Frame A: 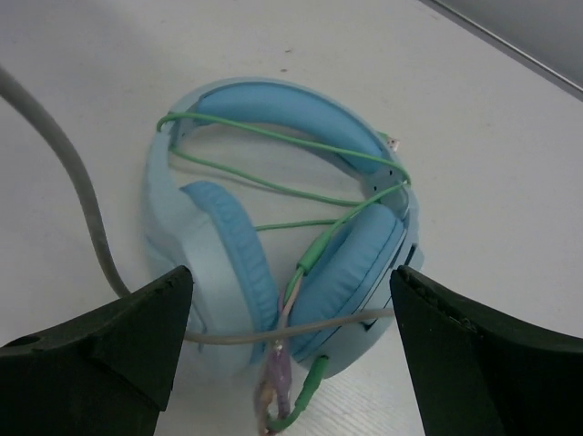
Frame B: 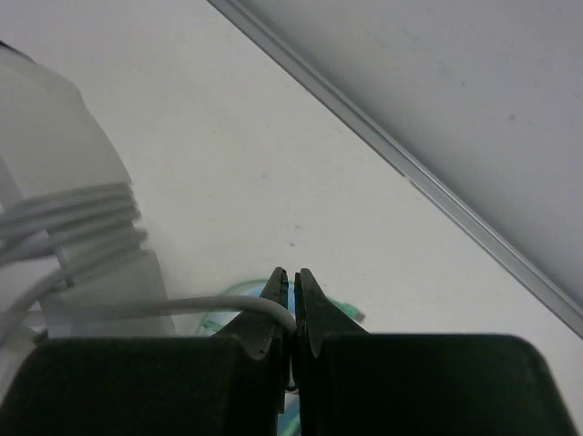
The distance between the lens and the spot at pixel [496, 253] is 56 centimeters.
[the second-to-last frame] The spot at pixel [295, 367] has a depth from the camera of 19 centimeters.
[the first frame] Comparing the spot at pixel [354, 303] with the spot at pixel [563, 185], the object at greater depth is the spot at pixel [563, 185].
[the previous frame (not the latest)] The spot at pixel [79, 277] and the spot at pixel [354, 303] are 20 centimeters apart.
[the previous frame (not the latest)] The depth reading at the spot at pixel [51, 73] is 31 centimeters.
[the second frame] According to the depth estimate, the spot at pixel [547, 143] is 45 centimeters from the camera.
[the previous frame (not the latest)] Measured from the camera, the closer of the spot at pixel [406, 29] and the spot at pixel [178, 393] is the spot at pixel [178, 393].
